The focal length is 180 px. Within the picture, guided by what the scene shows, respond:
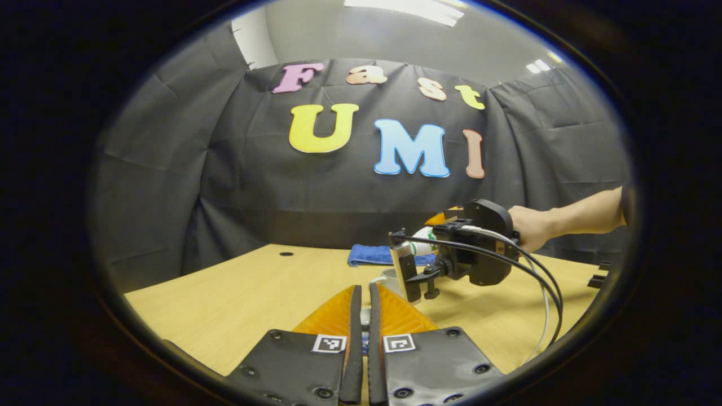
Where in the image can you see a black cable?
(549, 289)

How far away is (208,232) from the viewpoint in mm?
680

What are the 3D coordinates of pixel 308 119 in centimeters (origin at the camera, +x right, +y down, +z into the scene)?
(-25.8, -49.2, 77.9)

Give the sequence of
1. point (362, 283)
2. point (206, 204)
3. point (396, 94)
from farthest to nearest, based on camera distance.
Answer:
1. point (396, 94)
2. point (206, 204)
3. point (362, 283)

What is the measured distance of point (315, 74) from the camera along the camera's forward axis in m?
0.808

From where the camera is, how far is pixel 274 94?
763 millimetres

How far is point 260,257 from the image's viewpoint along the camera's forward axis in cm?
56.6

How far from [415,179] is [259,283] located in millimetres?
768

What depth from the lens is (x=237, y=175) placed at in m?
0.715

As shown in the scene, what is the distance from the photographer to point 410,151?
2.647 ft

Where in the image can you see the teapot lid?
[365,318]

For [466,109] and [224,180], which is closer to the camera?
[224,180]

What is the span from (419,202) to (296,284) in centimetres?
65.1

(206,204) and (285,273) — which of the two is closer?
(285,273)

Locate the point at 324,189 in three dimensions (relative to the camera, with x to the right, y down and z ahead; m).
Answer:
(-0.162, -0.085, 0.788)

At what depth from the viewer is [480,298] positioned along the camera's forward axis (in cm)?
29.3

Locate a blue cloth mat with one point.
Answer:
(375, 255)

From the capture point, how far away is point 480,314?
0.229m

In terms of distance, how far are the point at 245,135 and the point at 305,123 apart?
330 mm

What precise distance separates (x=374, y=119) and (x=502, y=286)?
3.071 ft
